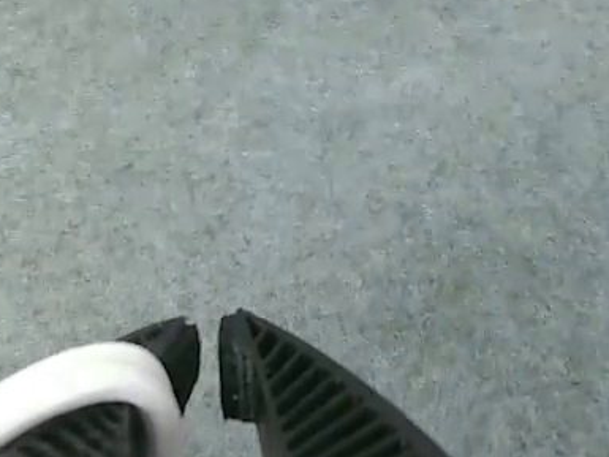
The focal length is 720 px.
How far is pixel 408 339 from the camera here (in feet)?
0.880

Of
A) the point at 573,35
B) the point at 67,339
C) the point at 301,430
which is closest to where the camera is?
the point at 301,430

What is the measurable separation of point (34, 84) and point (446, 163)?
0.177 m

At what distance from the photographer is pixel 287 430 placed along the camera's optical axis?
10.7 centimetres

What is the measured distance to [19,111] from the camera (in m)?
0.294

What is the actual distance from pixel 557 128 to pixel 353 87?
8.9cm

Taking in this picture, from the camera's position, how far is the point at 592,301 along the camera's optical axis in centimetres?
28.2

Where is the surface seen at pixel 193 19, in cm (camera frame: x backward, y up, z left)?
(-32.2, 9.4, 5.0)

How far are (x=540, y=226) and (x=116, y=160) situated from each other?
0.173m

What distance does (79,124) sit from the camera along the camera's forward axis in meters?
0.294

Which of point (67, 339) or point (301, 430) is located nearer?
point (301, 430)

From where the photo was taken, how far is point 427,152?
0.995 ft

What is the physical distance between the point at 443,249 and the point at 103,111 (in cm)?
15.1

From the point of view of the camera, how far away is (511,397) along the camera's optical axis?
0.263 m

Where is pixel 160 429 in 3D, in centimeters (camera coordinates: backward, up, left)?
(-10.9, -3.1, 2.2)

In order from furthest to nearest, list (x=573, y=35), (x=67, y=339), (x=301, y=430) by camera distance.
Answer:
(x=573, y=35) > (x=67, y=339) > (x=301, y=430)

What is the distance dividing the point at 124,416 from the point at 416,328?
0.583 feet

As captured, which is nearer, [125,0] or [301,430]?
[301,430]

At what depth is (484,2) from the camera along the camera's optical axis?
0.341 metres

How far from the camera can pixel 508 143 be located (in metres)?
0.309

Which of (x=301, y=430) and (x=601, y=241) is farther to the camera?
(x=601, y=241)

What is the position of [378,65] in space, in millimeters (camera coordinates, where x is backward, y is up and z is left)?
(-320, 72, -33)
